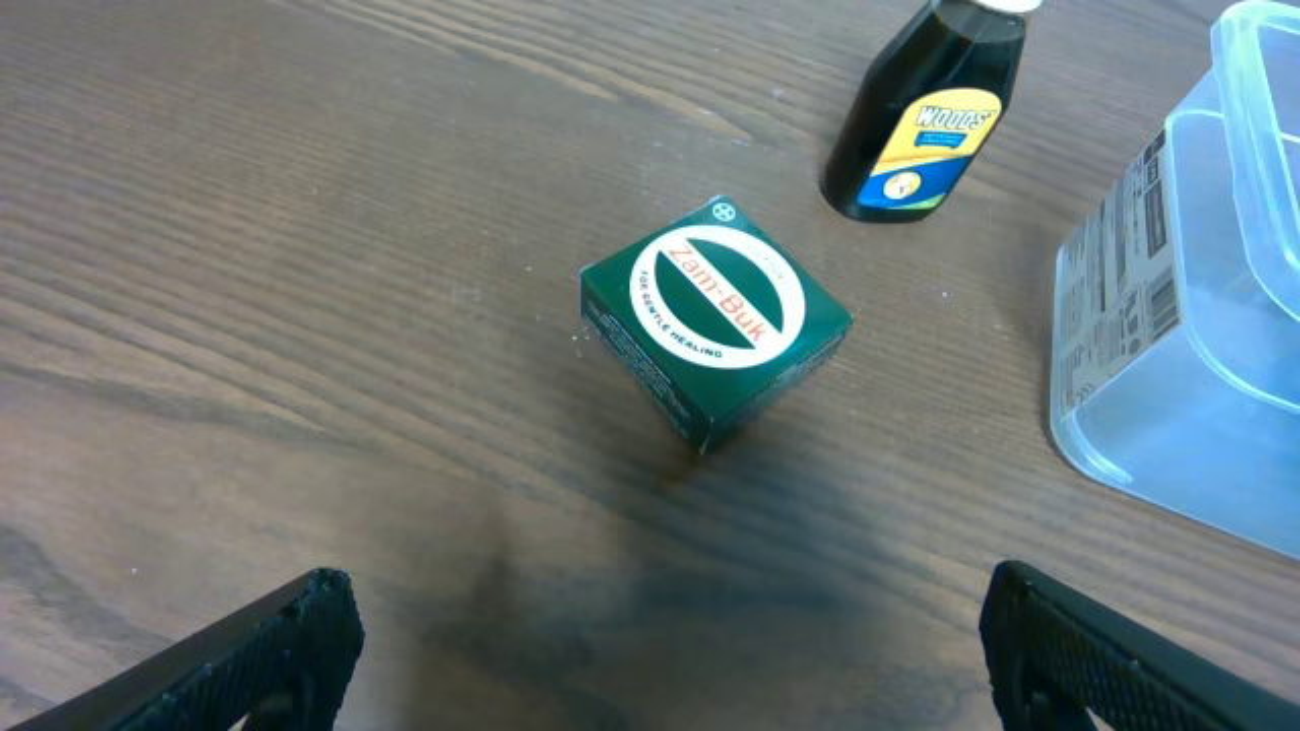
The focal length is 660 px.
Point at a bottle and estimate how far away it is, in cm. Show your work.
Pixel: (931, 102)
Opposite edges: (865, 75), (992, 130)
Apparent span = sqrt((992 - 865)**2 + (130 - 75)**2) = 138 px
Actual span ~ 5.0 cm
Distance = focal length * actual span / apparent span = 660 * 5.0 / 138 = 23.9 cm
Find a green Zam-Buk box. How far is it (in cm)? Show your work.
Pixel: (705, 307)
Opposite edges: (650, 236), (780, 392)
Apparent span = sqrt((780 - 650)**2 + (392 - 236)**2) = 203 px
Actual span ~ 6.6 cm
Distance = focal length * actual span / apparent span = 660 * 6.6 / 203 = 21.5 cm
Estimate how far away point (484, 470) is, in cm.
19.8
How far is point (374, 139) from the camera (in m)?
0.261
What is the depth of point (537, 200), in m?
0.254
